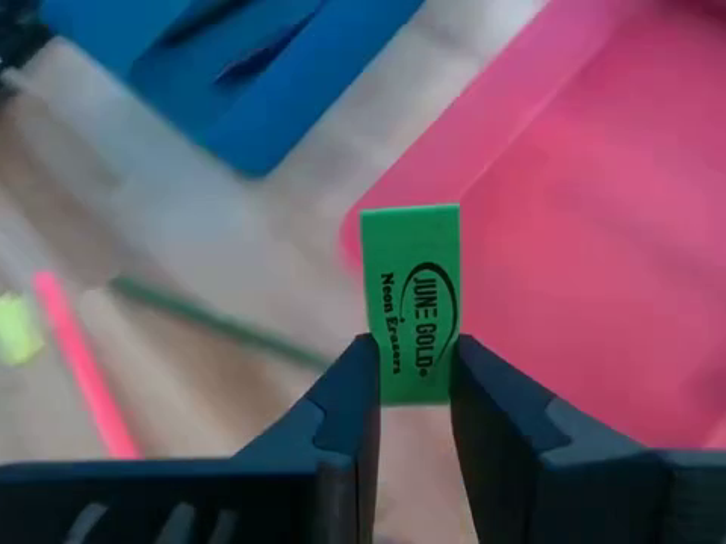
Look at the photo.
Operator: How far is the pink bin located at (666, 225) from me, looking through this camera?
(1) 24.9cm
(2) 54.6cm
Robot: 1
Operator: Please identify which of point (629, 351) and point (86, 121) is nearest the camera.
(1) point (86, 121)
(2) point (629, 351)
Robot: 2
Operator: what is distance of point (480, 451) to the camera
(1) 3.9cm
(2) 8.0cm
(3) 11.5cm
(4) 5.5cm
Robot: 2
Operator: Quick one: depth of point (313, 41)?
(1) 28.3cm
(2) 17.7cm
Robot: 1
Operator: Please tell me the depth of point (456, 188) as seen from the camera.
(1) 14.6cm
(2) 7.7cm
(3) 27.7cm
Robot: 3
